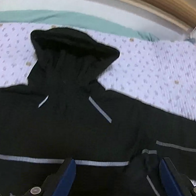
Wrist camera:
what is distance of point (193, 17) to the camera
0.623 m
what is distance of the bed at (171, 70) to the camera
0.597 m
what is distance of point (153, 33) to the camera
0.766 m
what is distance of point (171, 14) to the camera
0.625 m
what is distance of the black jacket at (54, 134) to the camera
0.339 m
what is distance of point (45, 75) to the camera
0.419 m
